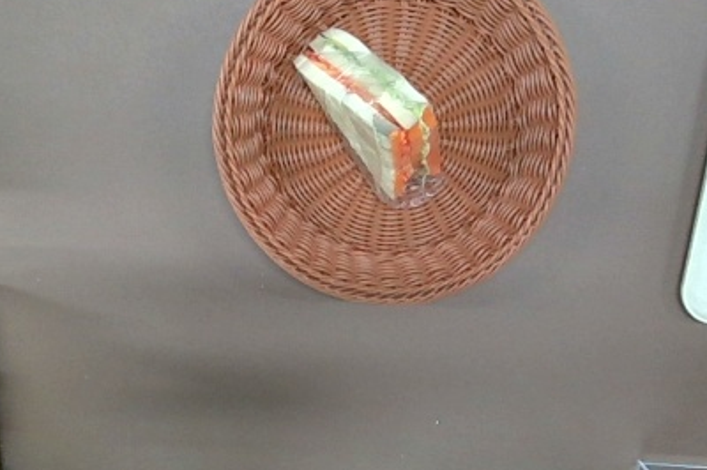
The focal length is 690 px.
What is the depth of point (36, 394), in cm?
68.3
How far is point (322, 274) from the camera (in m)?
0.595
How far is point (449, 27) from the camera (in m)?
0.577
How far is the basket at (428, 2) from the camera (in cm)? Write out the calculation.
True size: about 28.9 cm
Edges: (214, 118), (573, 118)
Size in pixels = 573 - 214 = 359 px
Depth = focal length * true size / size in pixels = 690 * 28.9 / 359 = 55.5 cm
